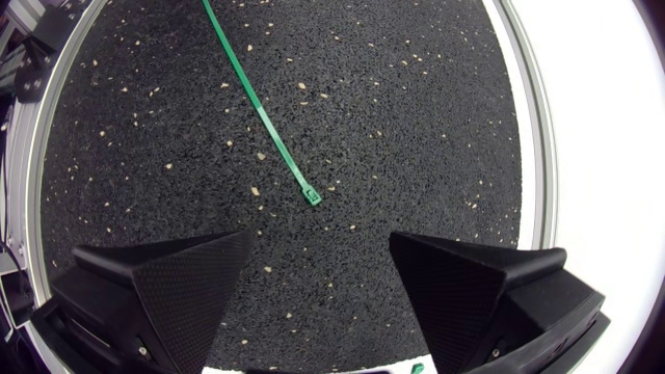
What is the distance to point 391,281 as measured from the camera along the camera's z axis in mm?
184

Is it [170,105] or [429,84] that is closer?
[170,105]

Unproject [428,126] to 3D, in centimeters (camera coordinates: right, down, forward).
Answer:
(10.1, -4.7, 20.7)

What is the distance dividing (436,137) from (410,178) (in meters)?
0.052

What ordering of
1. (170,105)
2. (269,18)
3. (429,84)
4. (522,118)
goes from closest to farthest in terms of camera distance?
(170,105) < (269,18) < (429,84) < (522,118)

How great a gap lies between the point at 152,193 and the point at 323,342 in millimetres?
186

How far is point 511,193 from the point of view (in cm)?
23.2

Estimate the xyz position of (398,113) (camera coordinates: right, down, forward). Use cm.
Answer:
(6.8, -5.5, 20.0)

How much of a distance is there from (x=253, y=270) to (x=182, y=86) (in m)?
0.158

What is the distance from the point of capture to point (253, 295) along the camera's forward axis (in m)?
0.159

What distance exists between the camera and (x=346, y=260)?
0.177m

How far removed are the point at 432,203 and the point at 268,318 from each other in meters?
0.173

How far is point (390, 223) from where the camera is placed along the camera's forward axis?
18.8 centimetres

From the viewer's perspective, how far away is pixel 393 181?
7.57 inches

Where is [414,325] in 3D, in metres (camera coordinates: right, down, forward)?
(0.090, 0.148, 0.185)

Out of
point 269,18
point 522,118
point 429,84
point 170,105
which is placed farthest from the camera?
point 522,118

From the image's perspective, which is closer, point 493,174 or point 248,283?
point 248,283

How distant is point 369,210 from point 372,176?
2.8 centimetres

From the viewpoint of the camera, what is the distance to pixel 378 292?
0.181 m

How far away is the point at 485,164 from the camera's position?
0.729ft

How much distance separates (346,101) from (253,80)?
0.259 ft

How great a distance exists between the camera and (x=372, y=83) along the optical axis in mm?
197

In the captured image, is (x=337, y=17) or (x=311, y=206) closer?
(x=311, y=206)
